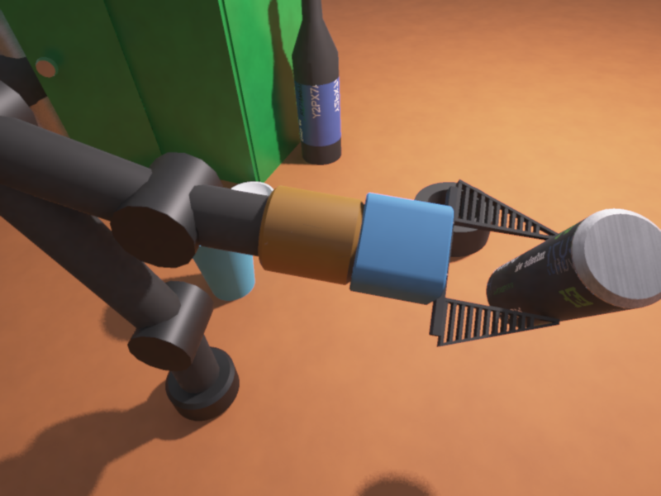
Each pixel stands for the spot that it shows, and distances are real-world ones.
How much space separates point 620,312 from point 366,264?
42.9 cm

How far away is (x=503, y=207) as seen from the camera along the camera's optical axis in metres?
0.289

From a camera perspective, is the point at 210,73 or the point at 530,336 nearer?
the point at 530,336

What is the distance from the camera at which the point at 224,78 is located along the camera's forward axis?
606 millimetres

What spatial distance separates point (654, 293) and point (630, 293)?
0.012m

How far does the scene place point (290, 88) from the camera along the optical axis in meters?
0.748

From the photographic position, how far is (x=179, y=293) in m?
0.371

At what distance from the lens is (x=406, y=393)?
0.450 meters

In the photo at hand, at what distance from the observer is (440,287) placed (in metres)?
0.250

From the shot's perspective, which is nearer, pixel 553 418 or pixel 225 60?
pixel 553 418

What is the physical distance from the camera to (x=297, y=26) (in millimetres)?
716

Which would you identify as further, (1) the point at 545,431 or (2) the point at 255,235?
(1) the point at 545,431

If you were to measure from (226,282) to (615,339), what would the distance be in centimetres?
46.8

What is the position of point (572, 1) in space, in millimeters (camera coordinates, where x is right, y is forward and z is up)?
(825, 1422, 842)

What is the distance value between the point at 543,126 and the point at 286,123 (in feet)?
1.691

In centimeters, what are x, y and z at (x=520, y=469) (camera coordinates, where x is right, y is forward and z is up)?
(17.8, 39.2, -20.9)

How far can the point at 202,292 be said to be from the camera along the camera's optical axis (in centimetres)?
38.4
